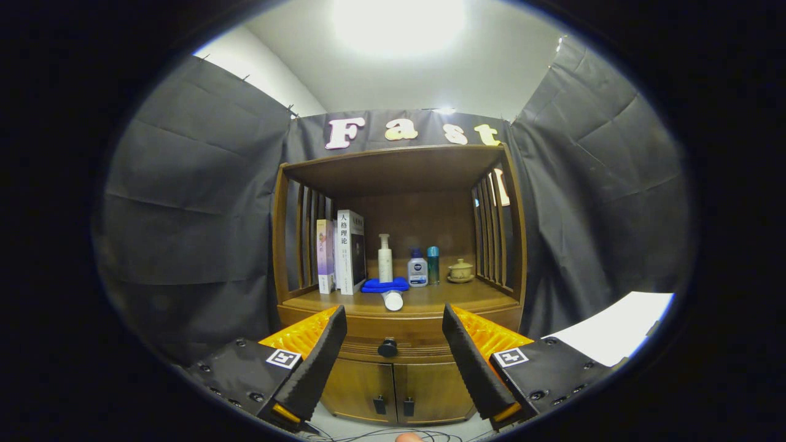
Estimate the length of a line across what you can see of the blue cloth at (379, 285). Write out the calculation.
Actual size ≈ 12.9 cm
Edges: (362, 286), (407, 284)
Size in pixels = sqrt((407 - 362)^2 + (286 - 284)^2) = 45 px
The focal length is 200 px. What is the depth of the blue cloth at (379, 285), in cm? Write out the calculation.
Depth = focal length * actual size / size in pixels = 200 * 12.9 / 45 = 57.3 cm
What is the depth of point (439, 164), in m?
0.493
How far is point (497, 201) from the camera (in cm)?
48.0
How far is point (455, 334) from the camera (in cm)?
10.7
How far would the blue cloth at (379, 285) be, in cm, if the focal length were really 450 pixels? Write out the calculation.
Depth = focal length * actual size / size in pixels = 450 * 12.9 / 45 = 129.0 cm
